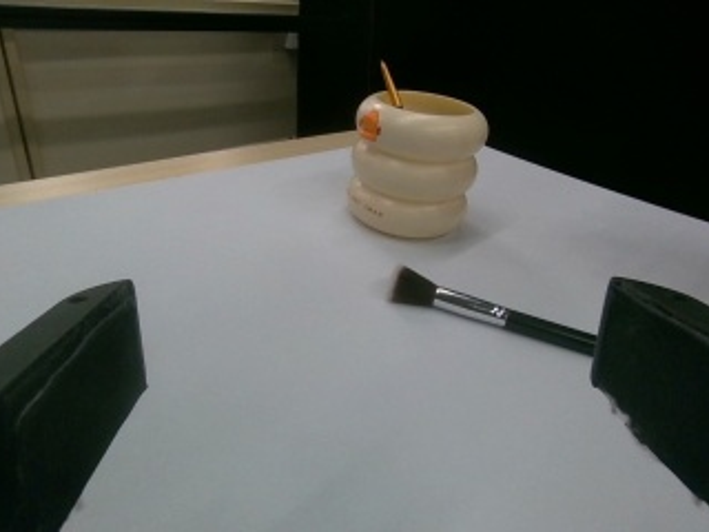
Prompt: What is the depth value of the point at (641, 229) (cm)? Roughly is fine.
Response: 47 cm.

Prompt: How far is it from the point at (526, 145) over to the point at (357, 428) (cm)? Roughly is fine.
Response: 98 cm.

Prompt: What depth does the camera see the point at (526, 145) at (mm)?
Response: 1068 mm.

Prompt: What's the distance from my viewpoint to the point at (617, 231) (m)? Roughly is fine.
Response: 0.46 m.

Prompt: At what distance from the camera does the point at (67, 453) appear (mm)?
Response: 66 mm.

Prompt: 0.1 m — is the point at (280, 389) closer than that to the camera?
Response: No.

